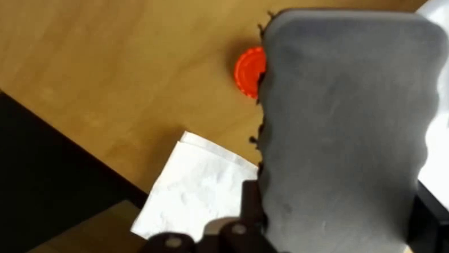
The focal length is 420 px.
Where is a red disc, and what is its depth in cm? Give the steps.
Position in the image: (249, 68)
Edges: (242, 92), (256, 47)
Size in pixels = sqrt((256 - 242)^2 + (92 - 47)^2) = 47 px
True size: about 2.9 cm
Depth = focal length * true size / size in pixels = 420 * 2.9 / 47 = 25.9 cm
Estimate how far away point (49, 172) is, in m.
1.111
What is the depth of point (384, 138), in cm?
13.5
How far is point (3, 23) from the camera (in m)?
0.242
